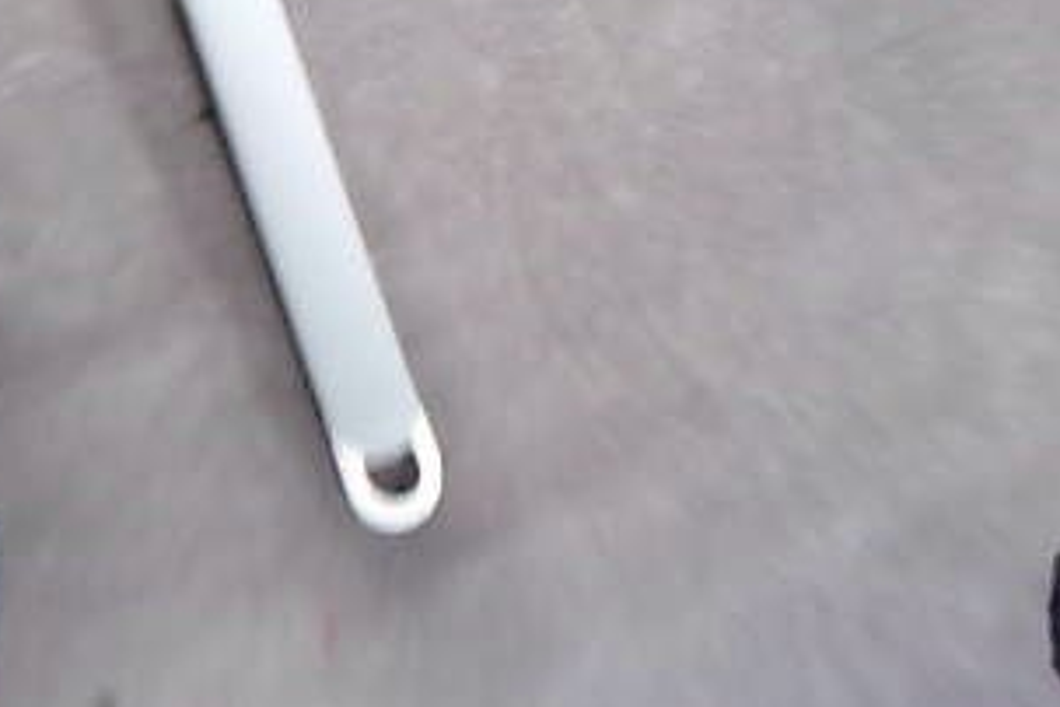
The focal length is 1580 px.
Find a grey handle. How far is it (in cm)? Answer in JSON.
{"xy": [239, 22], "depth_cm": 32.4}
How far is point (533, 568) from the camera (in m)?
0.32
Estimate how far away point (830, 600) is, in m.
0.34
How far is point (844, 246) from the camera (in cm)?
37.6
